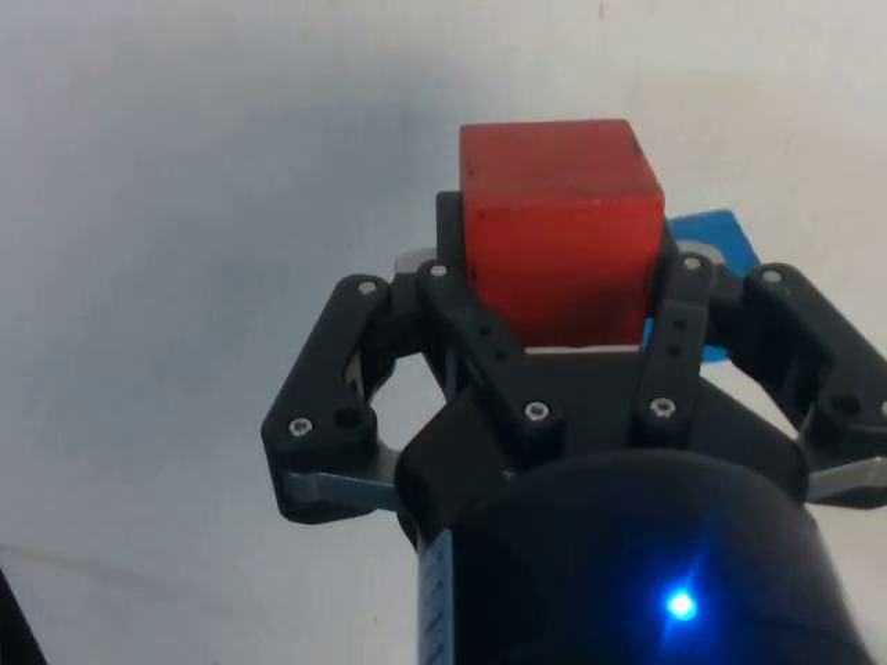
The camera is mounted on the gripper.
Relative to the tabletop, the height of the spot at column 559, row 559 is 26.4 cm.
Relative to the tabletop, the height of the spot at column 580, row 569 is 26.7 cm.
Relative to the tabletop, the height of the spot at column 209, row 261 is 0.0 cm.
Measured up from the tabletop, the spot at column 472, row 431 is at 22.9 cm.
